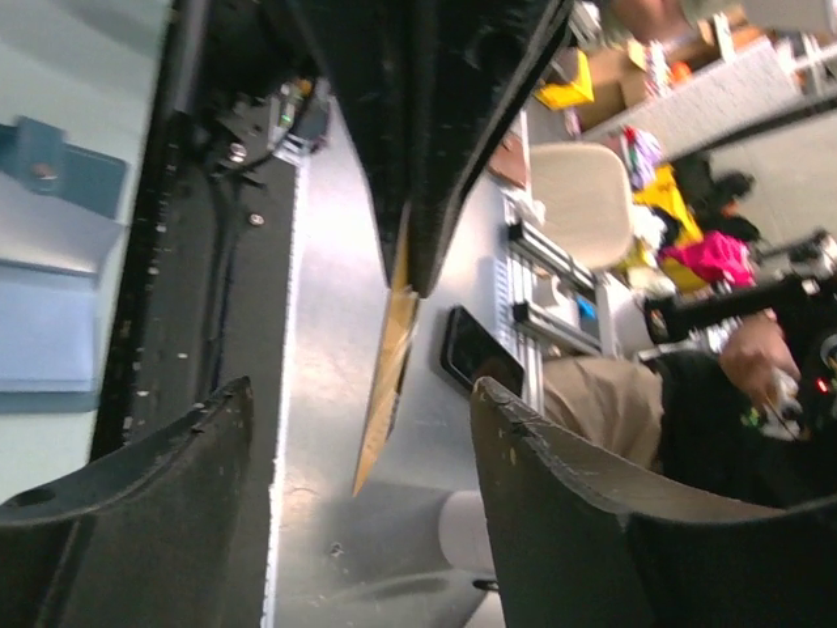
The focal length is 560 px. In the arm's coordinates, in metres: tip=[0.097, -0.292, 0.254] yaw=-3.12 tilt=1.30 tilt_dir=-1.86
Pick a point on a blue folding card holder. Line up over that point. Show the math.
Blue folding card holder: pixel (9, 195)
Going straight down, the gripper lands at: (34, 439)
Gap right in the image ~ -0.043 m
Gap up in the image ~ 0.118 m
Image right, in the arm's axes = (cos(yaw), sin(yaw)) = (cos(-3.12), sin(-3.12)) = (-1.000, -0.022)
Image up, in the arm's axes = (-sin(yaw), cos(yaw)) = (0.022, -1.000)
Move = gap right * image right + gap up * image up = -0.043 * (-1.000, -0.022) + 0.118 * (0.022, -1.000) = (0.046, -0.117) m
Target = tip + move = (0.097, -0.292) + (0.046, -0.117) = (0.143, -0.409) m
Length of the move = sqrt(0.046**2 + (-0.117)**2) = 0.126 m
Lined up before the move (within 0.02 m)? 0.126 >= 0.02, so no
